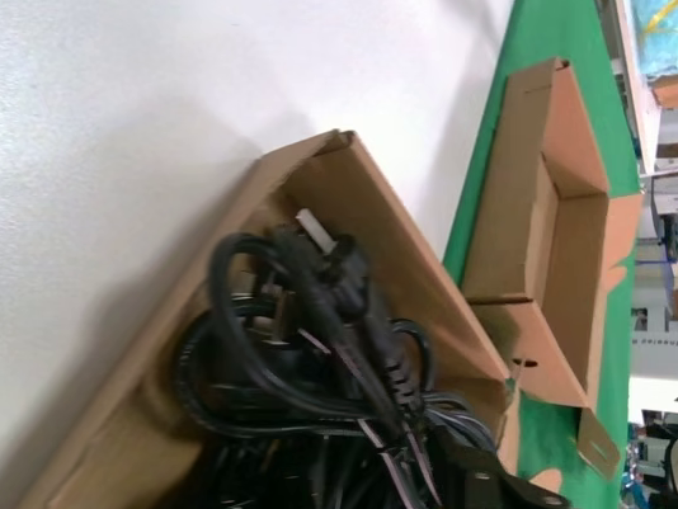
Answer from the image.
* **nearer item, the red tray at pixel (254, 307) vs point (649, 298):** can't see any red tray
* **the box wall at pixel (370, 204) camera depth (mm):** 191
